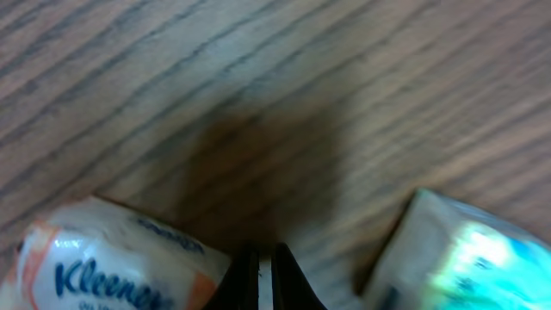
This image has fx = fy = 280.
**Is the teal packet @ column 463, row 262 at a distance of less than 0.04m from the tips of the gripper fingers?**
no

